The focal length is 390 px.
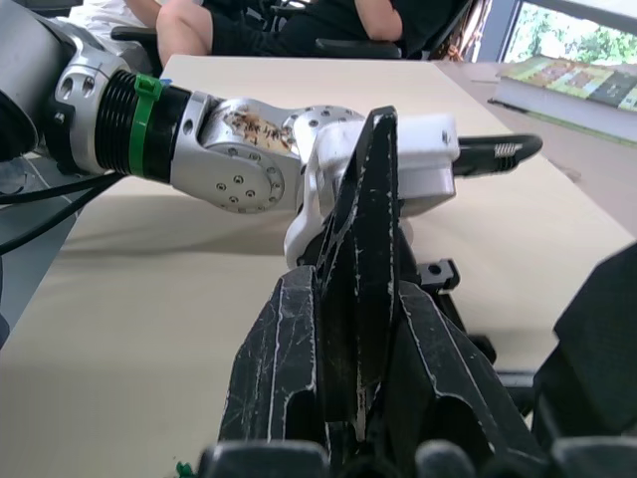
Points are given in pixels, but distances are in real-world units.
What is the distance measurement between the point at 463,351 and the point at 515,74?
51.8 centimetres

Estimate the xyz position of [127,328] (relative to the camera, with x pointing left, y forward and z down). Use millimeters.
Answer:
(96, 193, 44)

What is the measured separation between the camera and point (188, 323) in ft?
0.651

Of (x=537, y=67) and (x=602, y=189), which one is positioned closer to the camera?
(x=602, y=189)

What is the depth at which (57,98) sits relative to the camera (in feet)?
0.626

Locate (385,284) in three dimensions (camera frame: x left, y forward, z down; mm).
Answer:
(-12, 73, 8)

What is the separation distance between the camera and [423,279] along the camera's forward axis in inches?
6.23

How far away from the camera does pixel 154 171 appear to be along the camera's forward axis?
0.704 ft

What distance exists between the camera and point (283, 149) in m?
0.211

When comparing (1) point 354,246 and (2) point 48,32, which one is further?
(2) point 48,32

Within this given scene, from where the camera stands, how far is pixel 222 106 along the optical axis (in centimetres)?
21.6

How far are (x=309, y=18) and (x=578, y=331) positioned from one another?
1280mm

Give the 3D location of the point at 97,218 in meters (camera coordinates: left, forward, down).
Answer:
(0.148, 0.256, -0.014)

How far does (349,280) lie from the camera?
75 mm

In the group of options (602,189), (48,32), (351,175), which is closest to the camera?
(351,175)

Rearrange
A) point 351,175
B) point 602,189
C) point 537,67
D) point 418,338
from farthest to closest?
1. point 537,67
2. point 602,189
3. point 351,175
4. point 418,338

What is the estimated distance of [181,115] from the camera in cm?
20.3

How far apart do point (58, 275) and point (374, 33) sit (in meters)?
1.107

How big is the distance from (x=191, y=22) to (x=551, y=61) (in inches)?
39.12

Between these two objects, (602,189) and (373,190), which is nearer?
(373,190)

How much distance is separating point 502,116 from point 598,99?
97mm

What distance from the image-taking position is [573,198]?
319 mm

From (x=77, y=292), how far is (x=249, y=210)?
10.2 centimetres
